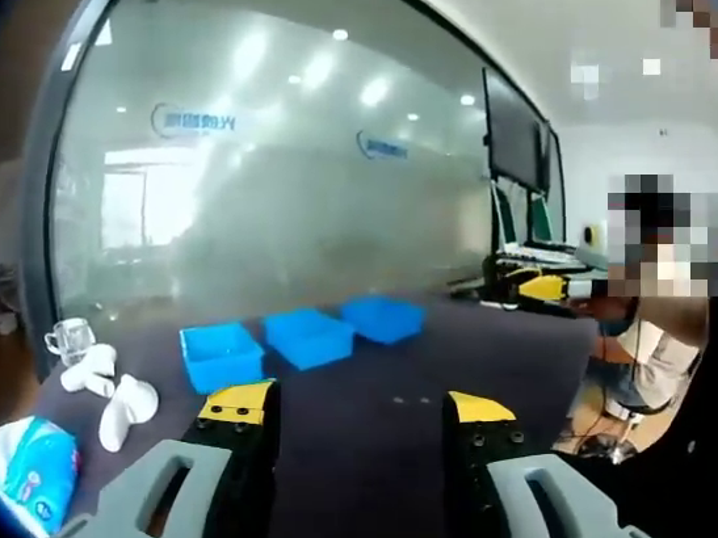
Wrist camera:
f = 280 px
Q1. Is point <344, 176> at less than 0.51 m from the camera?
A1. No

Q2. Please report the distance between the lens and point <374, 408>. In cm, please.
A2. 32.0 cm or so.

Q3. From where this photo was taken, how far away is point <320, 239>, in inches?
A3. I'd estimate 32.5 in.

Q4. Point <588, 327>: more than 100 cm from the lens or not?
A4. No

